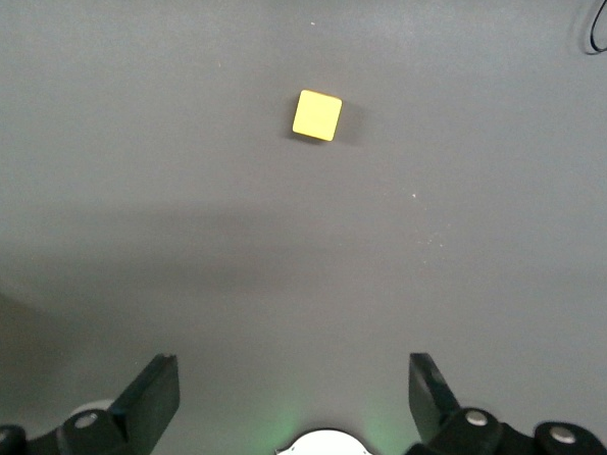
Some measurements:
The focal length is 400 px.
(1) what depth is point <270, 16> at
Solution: 48.5 cm
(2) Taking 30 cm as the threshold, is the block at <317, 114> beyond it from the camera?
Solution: Yes
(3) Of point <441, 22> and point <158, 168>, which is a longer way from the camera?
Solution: Point <158, 168>
